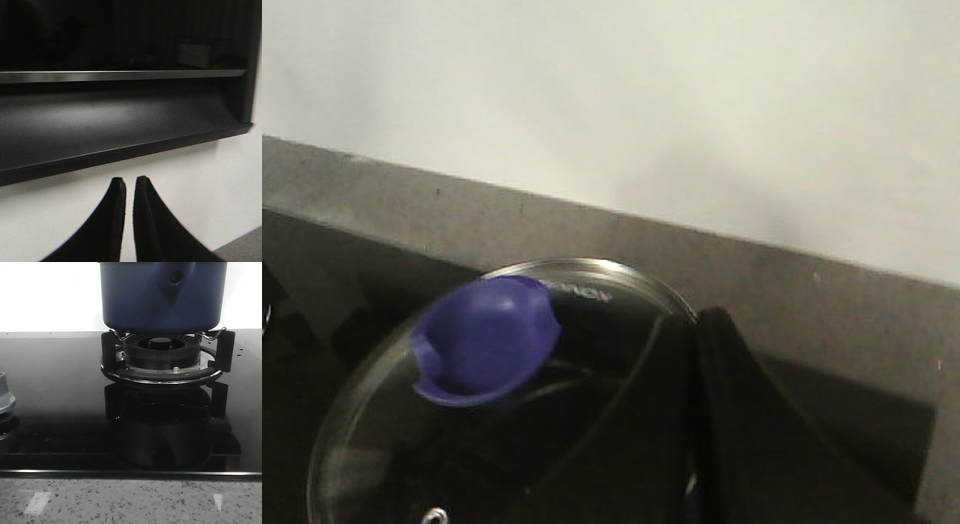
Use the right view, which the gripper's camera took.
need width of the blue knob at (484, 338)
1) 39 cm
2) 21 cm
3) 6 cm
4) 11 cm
3)
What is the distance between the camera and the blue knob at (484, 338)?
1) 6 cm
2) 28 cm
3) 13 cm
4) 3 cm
2)
